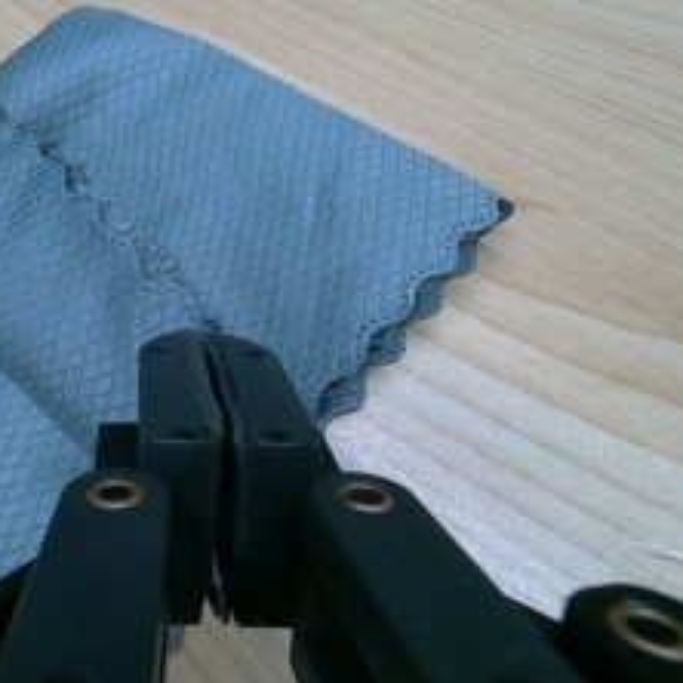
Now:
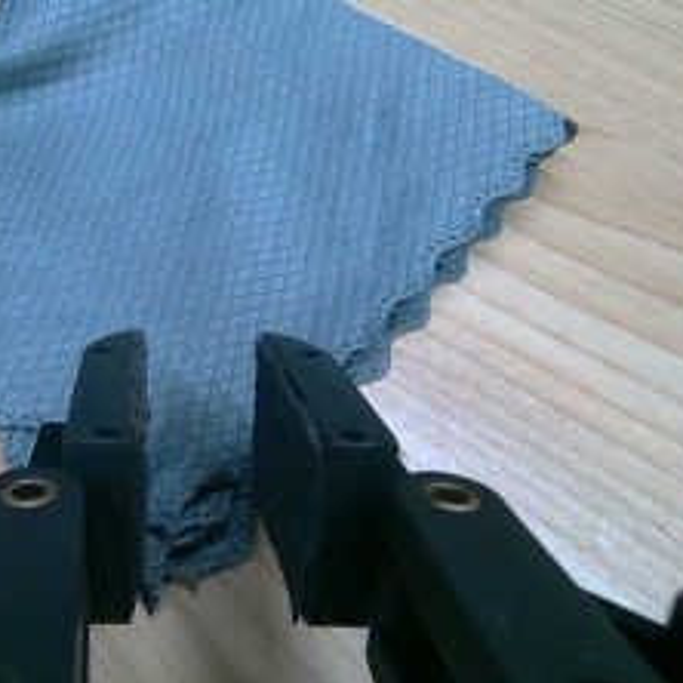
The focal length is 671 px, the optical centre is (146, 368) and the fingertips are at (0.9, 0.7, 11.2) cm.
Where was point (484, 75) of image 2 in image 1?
[420, 155]
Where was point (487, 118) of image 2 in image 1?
[422, 198]
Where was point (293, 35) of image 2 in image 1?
[237, 118]
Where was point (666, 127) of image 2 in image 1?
[609, 200]
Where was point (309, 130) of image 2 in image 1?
[252, 210]
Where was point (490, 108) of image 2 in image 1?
[424, 188]
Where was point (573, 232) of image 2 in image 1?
[513, 308]
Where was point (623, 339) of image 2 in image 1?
[561, 421]
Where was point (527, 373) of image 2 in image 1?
[462, 456]
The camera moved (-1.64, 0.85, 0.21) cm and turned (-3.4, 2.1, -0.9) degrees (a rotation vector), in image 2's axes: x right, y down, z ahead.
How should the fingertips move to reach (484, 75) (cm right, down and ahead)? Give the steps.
Same point in image 1: (420, 155)
Lens distortion: small
Corrected for the turn = (420, 155) rotated by (3.4, -2.1, 0.9) degrees = (401, 118)
Disparity in x = 401 - 484 = -83 px
Pixels from centre = 401 - 146 = 255 px
Depth = (focal length * move right - pixels from centre * move ahead) / disparity = (671 * (-1.64) - 255 * 0.21) / (-83) = (-1100.44 - 53.55) / (-83) = -1153.99 / (-83) = 13.9 cm
Right of the camera = (x - centre x) * depth / focal length = (484 - 146) * 13.9 / 671 = 7.0 cm
Down from the camera = (y - centre y) * depth / focal length = (75 - 368) * 13.9 / 671 = -6.1 cm
Offset = (right, down, depth) - fingertips = (7.0, -6.1, 13.9) - (0.9, 0.7, 11.2) = (6.1, -6.8, 2.7) cm
Between the fingers? no
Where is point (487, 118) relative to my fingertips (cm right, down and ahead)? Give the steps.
Same point in image 1: (422, 198)
Lens distortion: small
Corrected for the turn = (422, 198) rotated by (3.4, -2.1, 0.9) degrees = (401, 162)
Disparity in x = 401 - 487 = -86 px
Pixels from centre = 401 - 146 = 255 px
Depth = (focal length * move right - pixels from centre * move ahead) / disparity = (671 * (-1.64) - 255 * 0.21) / (-86) = (-1100.44 - 53.55) / (-86) = -1153.99 / (-86) = 13.4 cm
Right of the camera = (x - centre x) * depth / focal length = (487 - 146) * 13.4 / 671 = 6.8 cm
Down from the camera = (y - centre y) * depth / focal length = (118 - 368) * 13.4 / 671 = -5.0 cm
Offset = (right, down, depth) - fingertips = (6.8, -5.0, 13.4) - (0.9, 0.7, 11.2) = (5.9, -5.7, 2.2) cm
Between the fingers? no
